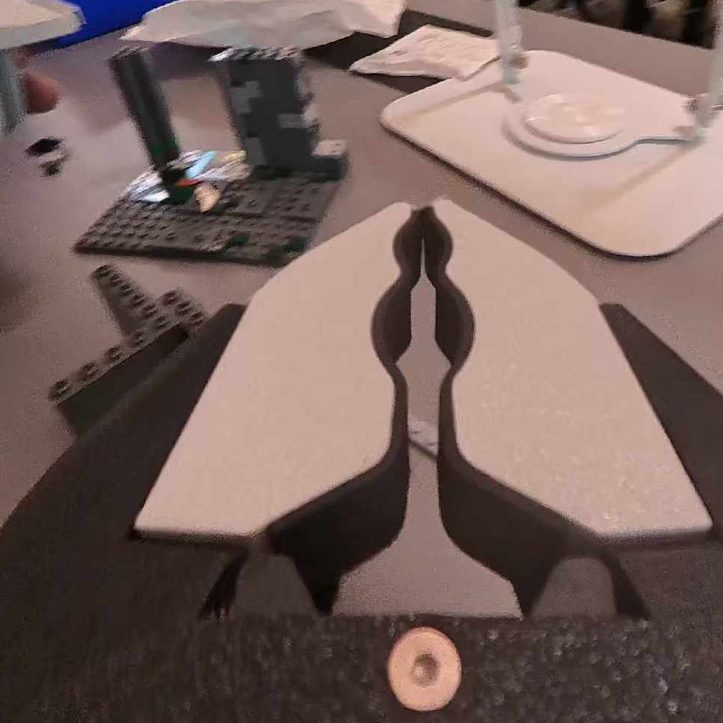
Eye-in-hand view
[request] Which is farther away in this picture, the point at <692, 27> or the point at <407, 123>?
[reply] The point at <692, 27>.
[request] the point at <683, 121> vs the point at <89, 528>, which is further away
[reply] The point at <683, 121>.
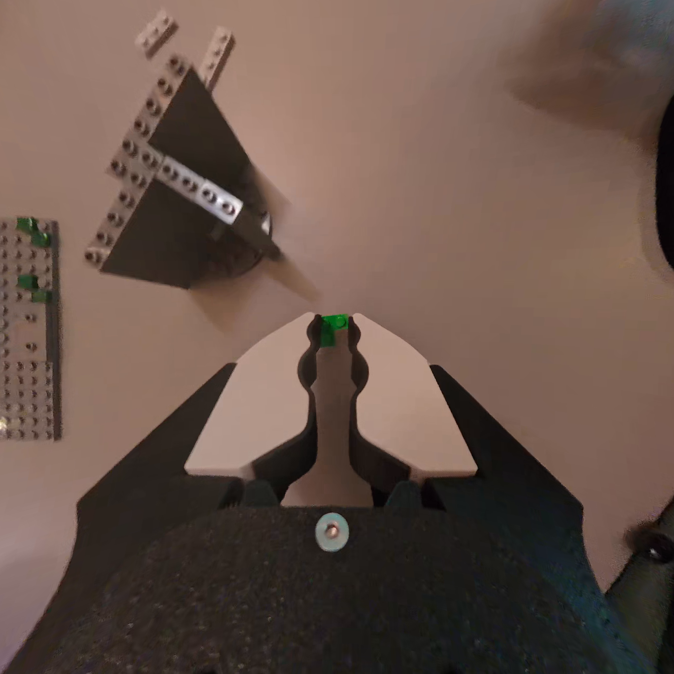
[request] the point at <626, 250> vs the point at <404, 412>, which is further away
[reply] The point at <626, 250>.
